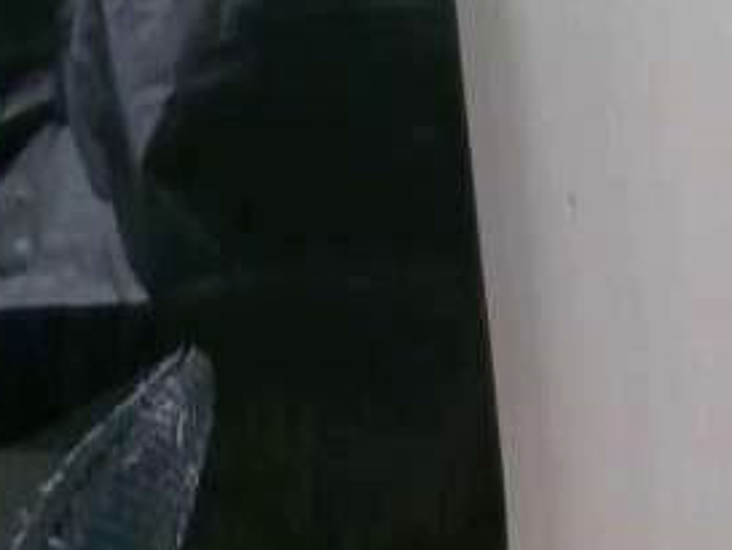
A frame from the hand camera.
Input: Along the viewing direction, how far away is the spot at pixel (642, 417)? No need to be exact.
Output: about 19 in
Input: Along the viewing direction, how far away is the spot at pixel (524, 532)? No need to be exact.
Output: about 21 in
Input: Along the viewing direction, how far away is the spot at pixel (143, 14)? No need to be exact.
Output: about 17 in
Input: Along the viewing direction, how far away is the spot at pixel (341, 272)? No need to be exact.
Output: about 18 in
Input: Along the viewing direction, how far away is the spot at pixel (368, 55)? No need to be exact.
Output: about 17 in
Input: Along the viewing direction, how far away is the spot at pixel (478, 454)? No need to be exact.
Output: about 18 in
